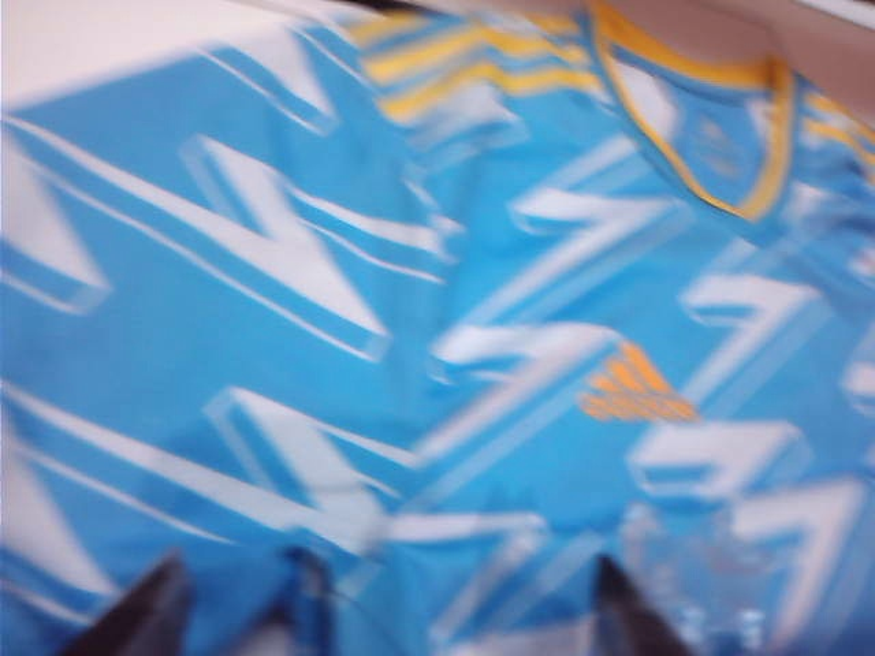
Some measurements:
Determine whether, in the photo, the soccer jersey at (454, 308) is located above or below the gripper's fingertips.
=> above
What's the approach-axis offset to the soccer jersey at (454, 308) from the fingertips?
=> 15.5 centimetres
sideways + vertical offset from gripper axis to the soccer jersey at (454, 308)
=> right 1.0 centimetres, down 3.3 centimetres
